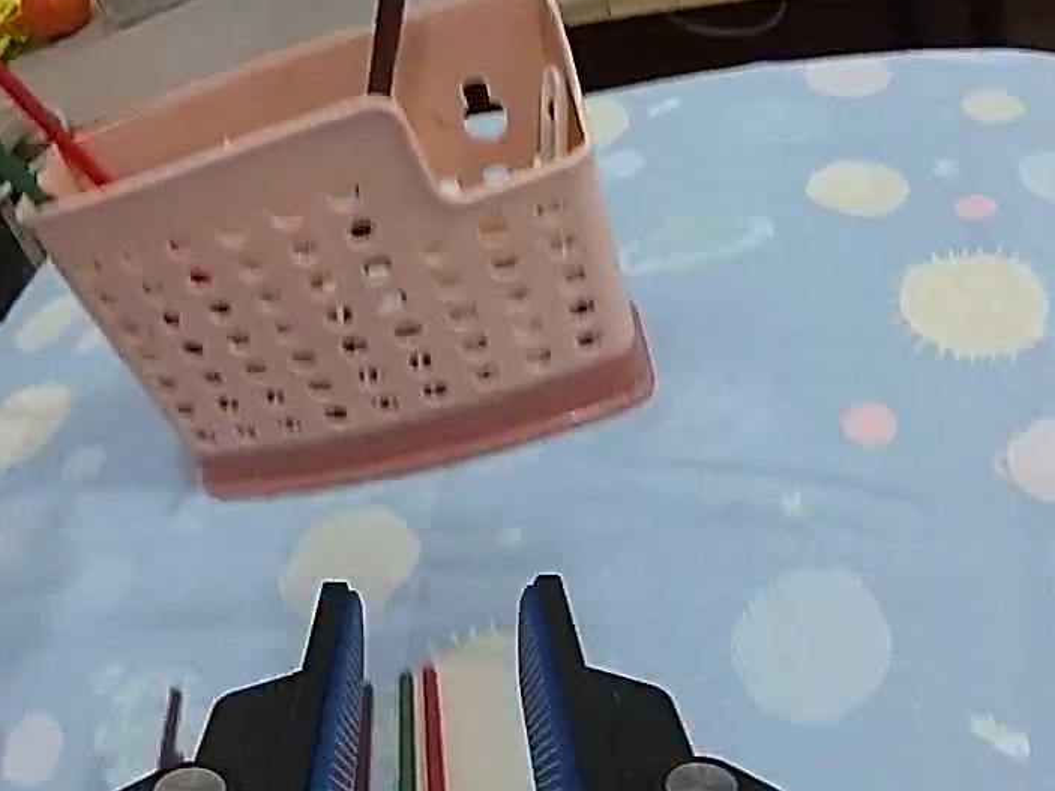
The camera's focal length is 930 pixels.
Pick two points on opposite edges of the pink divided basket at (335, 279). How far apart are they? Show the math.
Physical size ≈ 15.8 cm
Opposite edges: (276, 56), (395, 472)
Size in the image = √((395 - 276)² + (472 - 56)²) = 433 px
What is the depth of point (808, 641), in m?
0.247
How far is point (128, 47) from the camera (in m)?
0.757
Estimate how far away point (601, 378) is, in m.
0.331
